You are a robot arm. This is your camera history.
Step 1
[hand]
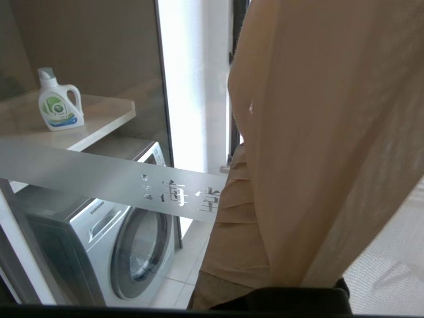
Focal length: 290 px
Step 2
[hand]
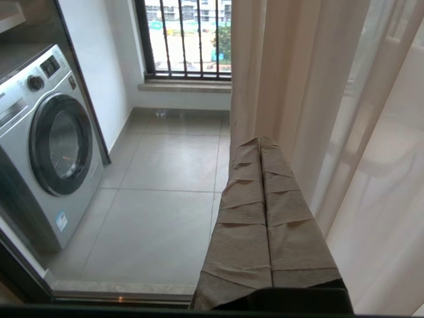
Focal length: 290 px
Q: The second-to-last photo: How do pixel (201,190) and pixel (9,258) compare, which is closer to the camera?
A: pixel (201,190)
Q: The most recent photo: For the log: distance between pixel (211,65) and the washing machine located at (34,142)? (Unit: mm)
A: 1245
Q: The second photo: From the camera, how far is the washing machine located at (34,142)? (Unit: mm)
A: 1151
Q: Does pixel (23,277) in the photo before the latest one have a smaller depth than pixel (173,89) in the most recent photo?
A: yes
